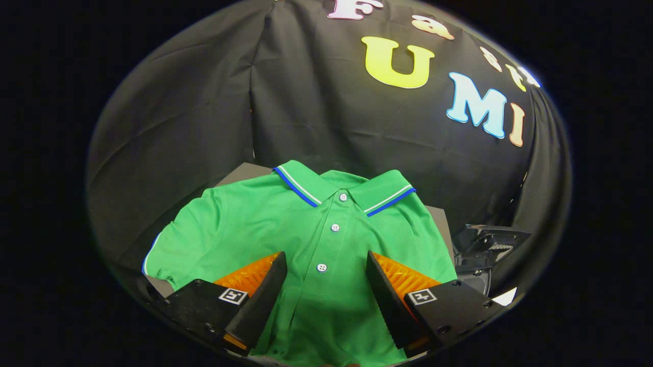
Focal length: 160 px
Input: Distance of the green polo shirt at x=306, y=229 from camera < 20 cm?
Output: yes
